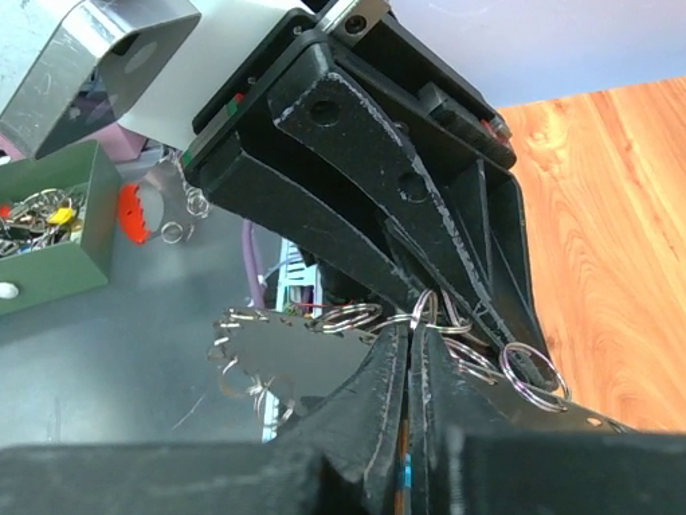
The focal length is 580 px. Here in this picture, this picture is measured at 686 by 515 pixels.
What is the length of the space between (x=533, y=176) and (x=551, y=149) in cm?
4.9

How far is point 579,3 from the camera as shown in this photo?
25.70 inches

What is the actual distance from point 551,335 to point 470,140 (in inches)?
13.35

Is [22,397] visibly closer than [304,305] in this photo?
No

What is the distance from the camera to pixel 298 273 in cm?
59.9

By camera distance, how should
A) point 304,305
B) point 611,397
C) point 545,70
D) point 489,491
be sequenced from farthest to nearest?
point 545,70
point 304,305
point 611,397
point 489,491

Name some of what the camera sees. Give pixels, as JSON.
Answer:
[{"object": "silvery jagged plate", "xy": [290, 357]}]

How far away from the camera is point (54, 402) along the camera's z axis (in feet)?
1.851

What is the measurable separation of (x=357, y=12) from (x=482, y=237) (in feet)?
0.251

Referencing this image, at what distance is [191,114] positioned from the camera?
165 millimetres

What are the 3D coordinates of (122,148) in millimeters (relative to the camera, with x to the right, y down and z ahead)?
(-281, -140, 784)

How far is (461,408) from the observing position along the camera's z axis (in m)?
0.089

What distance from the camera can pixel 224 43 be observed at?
150 millimetres

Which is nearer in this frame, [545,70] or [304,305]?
[304,305]

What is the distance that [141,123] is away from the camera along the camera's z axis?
0.535 ft

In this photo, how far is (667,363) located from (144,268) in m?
0.531

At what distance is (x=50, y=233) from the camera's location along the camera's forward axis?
0.715m

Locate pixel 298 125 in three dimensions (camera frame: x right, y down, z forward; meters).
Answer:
(-0.011, -0.033, 0.149)
